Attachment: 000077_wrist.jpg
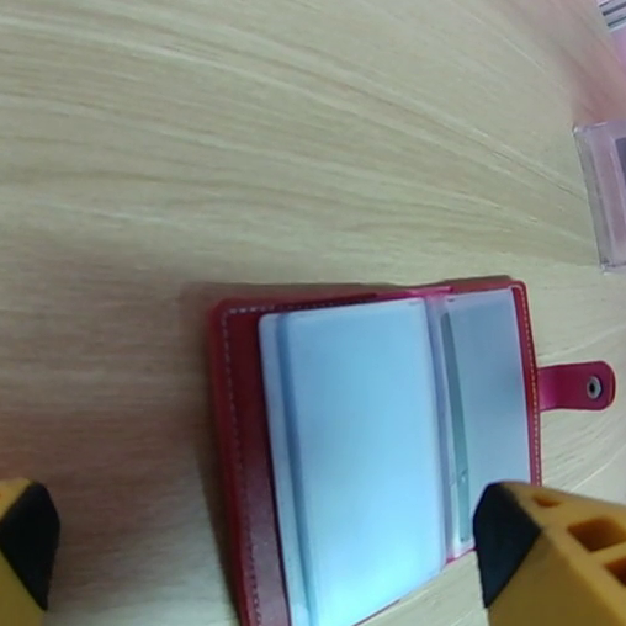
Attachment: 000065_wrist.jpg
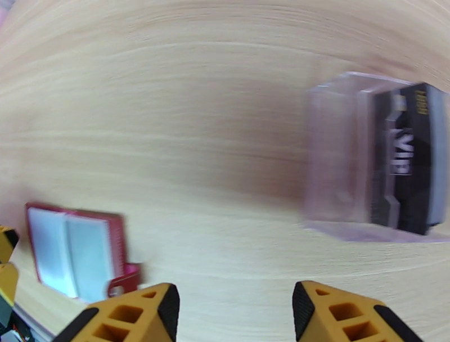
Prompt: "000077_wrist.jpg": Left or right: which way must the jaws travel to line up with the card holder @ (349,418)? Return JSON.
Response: {"answer": "right"}

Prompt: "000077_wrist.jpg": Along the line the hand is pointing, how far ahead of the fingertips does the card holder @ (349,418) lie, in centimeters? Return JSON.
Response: {"answer_cm": 4.3}

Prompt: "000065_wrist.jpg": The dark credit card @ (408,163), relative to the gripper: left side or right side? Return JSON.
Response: {"answer": "right"}

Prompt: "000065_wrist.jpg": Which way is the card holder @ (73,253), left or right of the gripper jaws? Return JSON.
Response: {"answer": "left"}

